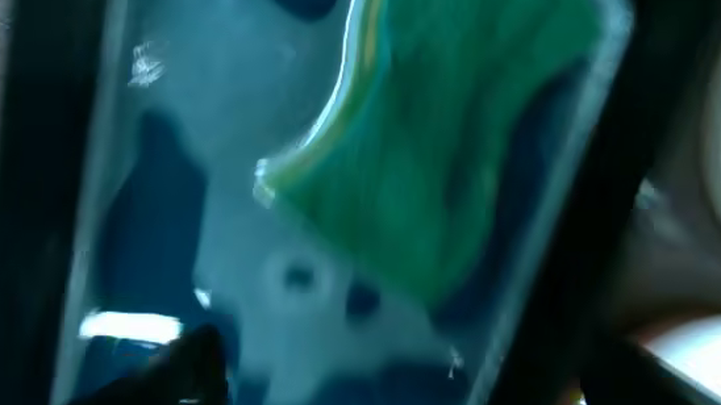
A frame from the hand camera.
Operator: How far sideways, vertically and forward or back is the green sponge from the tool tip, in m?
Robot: 0.021 m to the right; 0.062 m up; 0.058 m forward.
